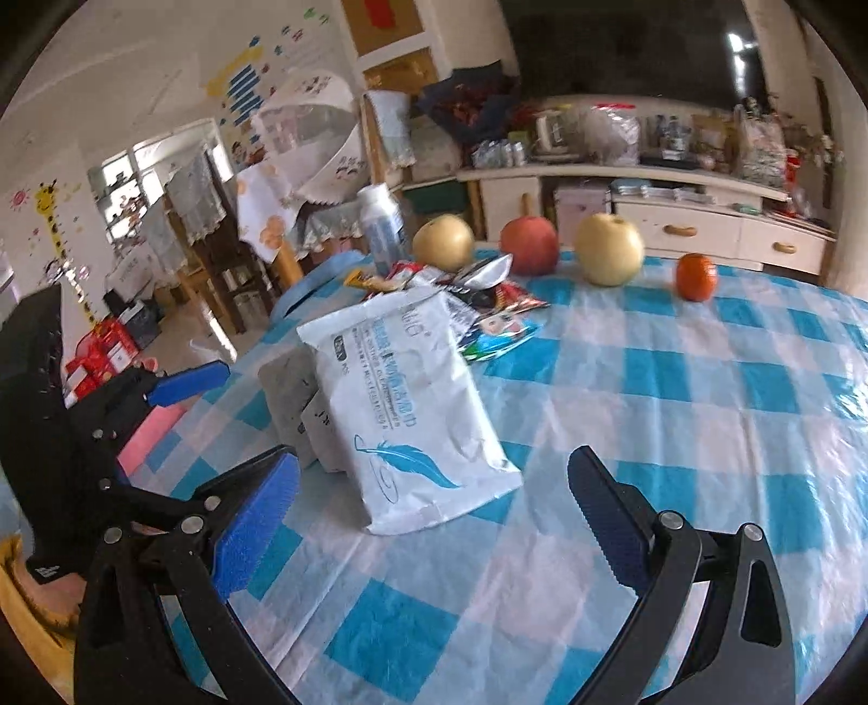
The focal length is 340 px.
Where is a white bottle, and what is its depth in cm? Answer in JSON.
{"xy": [381, 216], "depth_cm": 40.3}
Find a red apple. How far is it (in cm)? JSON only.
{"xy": [529, 238], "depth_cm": 35.4}
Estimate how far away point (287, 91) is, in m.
0.922
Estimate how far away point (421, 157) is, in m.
1.403
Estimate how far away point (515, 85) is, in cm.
105.4
